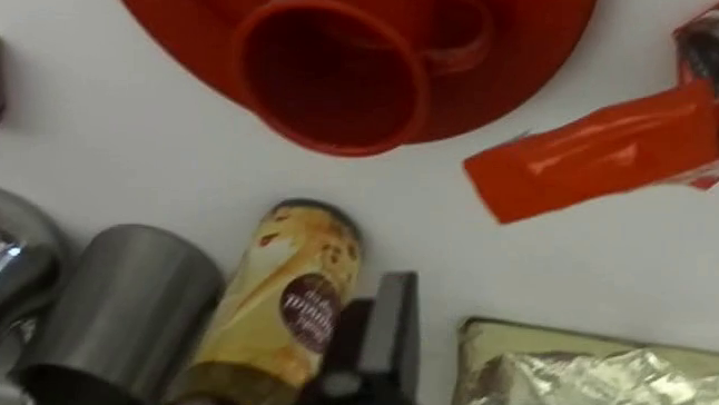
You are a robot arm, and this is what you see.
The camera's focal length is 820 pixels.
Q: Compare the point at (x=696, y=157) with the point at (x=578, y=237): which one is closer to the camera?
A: point at (x=696, y=157)
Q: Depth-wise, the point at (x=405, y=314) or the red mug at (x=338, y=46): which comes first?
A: point at (x=405, y=314)
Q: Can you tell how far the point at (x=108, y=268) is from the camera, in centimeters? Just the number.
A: 63.6
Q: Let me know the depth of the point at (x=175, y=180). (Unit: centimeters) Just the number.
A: 60.5
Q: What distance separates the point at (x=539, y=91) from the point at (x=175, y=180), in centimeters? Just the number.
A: 28.5
